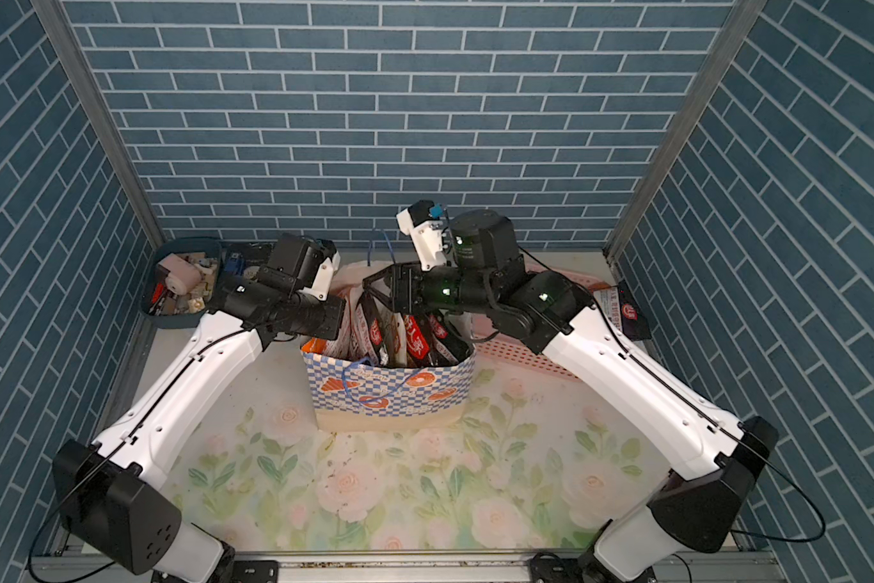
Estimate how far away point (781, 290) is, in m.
0.765
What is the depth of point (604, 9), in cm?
82.7
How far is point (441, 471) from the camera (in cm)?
87.7
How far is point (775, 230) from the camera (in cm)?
77.4
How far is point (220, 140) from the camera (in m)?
1.027
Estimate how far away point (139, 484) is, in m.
0.402
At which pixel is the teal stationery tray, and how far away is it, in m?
(186, 272), 1.108 m
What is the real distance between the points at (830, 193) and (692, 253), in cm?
29.4
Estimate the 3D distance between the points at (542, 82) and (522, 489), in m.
0.779
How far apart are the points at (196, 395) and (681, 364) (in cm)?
101.3
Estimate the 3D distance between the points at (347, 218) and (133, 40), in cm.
56.6
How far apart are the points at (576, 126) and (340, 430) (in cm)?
79.7
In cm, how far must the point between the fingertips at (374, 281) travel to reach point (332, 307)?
7.3
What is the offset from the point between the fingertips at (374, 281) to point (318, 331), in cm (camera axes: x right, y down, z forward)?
-8.3, 7.4, 0.1
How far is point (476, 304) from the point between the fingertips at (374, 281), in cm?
18.1
